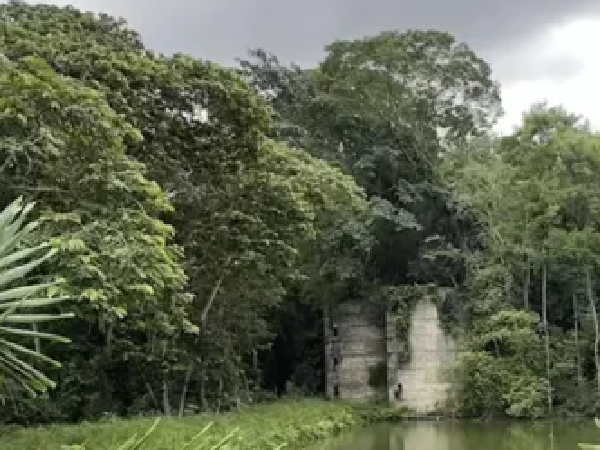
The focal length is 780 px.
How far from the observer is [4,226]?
4.56ft

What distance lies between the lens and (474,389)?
13.8m

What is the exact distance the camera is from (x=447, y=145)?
1566 cm

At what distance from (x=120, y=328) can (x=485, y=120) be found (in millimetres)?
8289

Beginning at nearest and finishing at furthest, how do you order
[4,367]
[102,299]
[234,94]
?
[4,367] < [102,299] < [234,94]

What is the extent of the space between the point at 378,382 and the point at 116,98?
8.36 metres

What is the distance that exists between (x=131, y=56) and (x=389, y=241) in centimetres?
702

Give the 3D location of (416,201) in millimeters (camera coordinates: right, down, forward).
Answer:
(2352, -445, 15115)

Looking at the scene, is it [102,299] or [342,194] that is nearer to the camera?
[102,299]

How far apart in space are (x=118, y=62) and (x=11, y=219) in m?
8.31

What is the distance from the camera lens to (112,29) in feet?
34.7

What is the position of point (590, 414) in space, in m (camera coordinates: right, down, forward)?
(5.17, 3.37, 12.91)

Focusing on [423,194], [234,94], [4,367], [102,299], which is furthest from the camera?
[423,194]

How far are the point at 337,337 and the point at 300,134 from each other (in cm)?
413

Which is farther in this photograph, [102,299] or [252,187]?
[252,187]

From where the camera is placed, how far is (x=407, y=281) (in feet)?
51.1

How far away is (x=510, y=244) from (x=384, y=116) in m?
3.58

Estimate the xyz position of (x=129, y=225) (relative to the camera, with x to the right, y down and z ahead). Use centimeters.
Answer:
(-161, 3, 812)

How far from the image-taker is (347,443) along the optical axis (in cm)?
1174

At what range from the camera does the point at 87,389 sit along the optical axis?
12815mm

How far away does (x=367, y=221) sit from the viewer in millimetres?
14783

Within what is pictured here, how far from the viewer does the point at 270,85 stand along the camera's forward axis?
1579 centimetres

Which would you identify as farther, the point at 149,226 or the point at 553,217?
the point at 553,217
